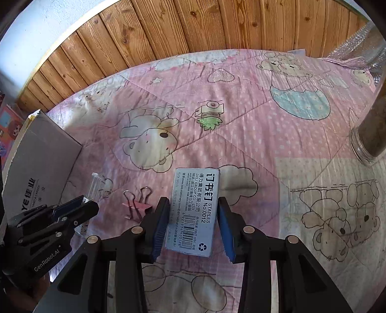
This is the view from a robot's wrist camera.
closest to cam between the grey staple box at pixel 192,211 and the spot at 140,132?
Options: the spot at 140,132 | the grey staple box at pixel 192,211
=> the grey staple box at pixel 192,211
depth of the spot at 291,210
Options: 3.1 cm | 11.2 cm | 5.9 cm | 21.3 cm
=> 11.2 cm
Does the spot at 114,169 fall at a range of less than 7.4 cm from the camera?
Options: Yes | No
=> No
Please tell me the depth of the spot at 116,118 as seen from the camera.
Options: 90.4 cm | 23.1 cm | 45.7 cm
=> 23.1 cm
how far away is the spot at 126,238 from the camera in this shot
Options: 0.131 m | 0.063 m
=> 0.063 m
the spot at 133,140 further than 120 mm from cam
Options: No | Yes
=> Yes
